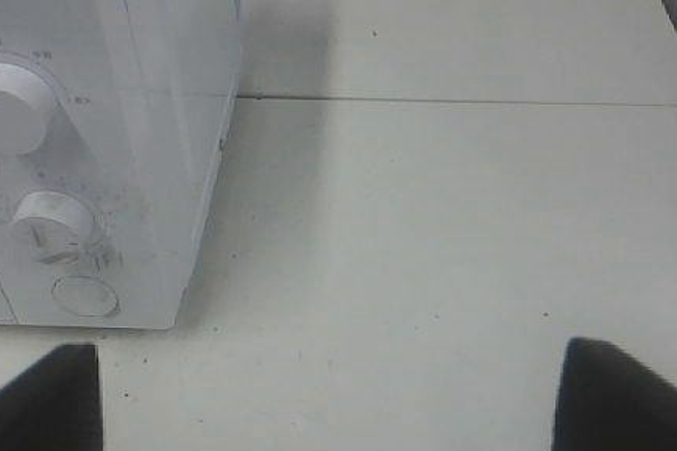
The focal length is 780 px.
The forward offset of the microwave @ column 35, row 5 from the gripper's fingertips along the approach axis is 8.5 inches.
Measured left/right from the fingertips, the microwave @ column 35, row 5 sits 4.4 inches to the left.
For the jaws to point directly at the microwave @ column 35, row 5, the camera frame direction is up.
